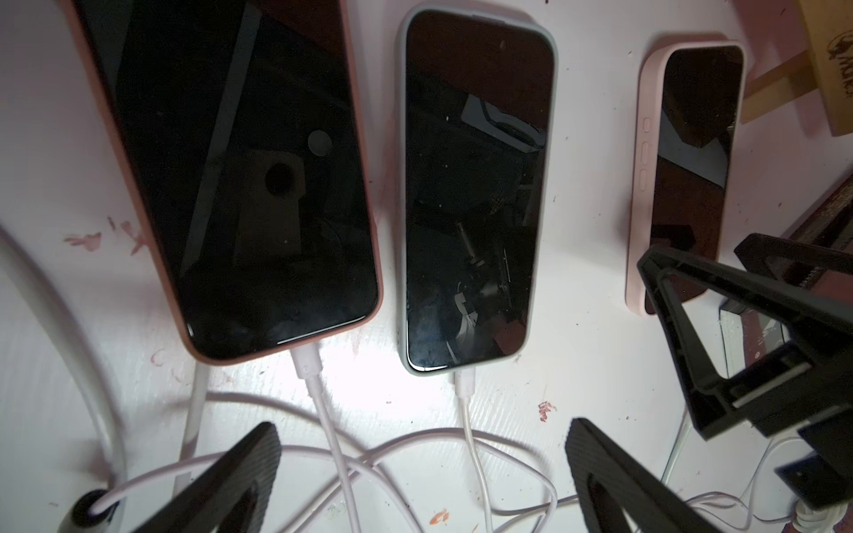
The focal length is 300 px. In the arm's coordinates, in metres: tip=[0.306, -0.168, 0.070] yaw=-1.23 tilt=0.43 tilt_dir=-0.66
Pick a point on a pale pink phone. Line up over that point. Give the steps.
Pale pink phone: at (687, 162)
Where the gripper would land: (380, 344)
Offset right in the image ~ 0.193 m
Offset up in the image ~ 0.084 m
Image right, in the arm's axes = (cos(yaw), sin(yaw)) = (cos(-1.23), sin(-1.23)) = (0.334, -0.942)
Image up, in the arm's axes = (-sin(yaw), cos(yaw)) = (0.942, 0.334)
Move = offset right * image right + offset up * image up = 0.193 * (0.334, -0.942) + 0.084 * (0.942, 0.334) = (0.144, -0.154) m
Target = tip + move = (0.306, -0.168) + (0.144, -0.154) = (0.450, -0.322) m
Length of the move = sqrt(0.144**2 + (-0.154)**2) = 0.211 m
Lined up to begin with (within 0.02 m)? 0.211 >= 0.02, so no
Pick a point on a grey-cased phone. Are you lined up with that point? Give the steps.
Grey-cased phone: at (475, 184)
Where the gripper would land: (380, 344)
Offset right in the image ~ 0.047 m
Offset up in the image ~ 0.072 m
Image right, in the arm's axes = (cos(yaw), sin(yaw)) = (cos(-1.23), sin(-1.23)) = (0.334, -0.942)
Image up, in the arm's axes = (-sin(yaw), cos(yaw)) = (0.942, 0.334)
Move = offset right * image right + offset up * image up = 0.047 * (0.334, -0.942) + 0.072 * (0.942, 0.334) = (0.084, -0.020) m
Target = tip + move = (0.306, -0.168) + (0.084, -0.020) = (0.390, -0.188) m
Length of the move = sqrt(0.084**2 + (-0.020)**2) = 0.086 m
Lined up (within 0.02 m)? 0.086 >= 0.02, so no
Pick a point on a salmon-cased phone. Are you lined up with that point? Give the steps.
Salmon-cased phone: at (240, 162)
Where the gripper would land: (380, 344)
Offset right in the image ~ -0.048 m
Offset up in the image ~ 0.080 m
Image right, in the arm's axes = (cos(yaw), sin(yaw)) = (cos(-1.23), sin(-1.23)) = (0.334, -0.942)
Image up, in the arm's axes = (-sin(yaw), cos(yaw)) = (0.942, 0.334)
Move = offset right * image right + offset up * image up = -0.048 * (0.334, -0.942) + 0.080 * (0.942, 0.334) = (0.059, 0.072) m
Target = tip + move = (0.306, -0.168) + (0.059, 0.072) = (0.365, -0.096) m
Length of the move = sqrt(0.059**2 + 0.072**2) = 0.093 m
Lined up (within 0.02 m)? 0.093 >= 0.02, so no
